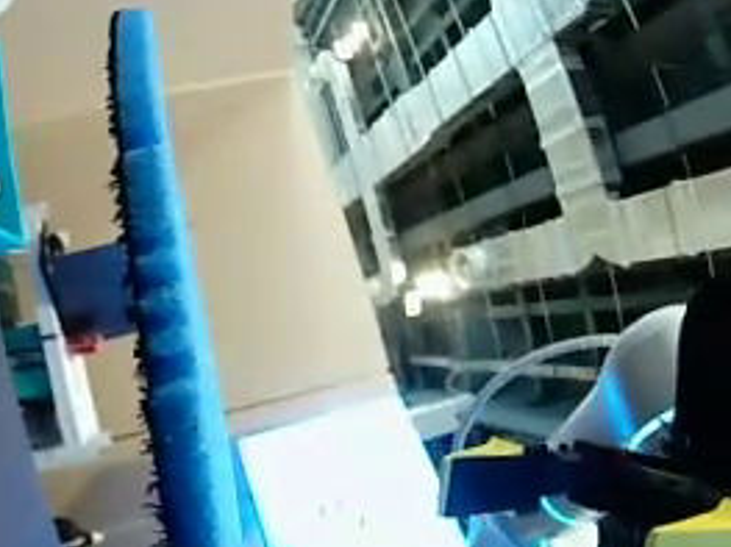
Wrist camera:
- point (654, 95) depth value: 425.9 cm
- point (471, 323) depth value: 686.9 cm
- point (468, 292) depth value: 676.8 cm
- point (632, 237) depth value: 441.9 cm
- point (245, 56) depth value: 265.8 cm
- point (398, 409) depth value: 221.0 cm
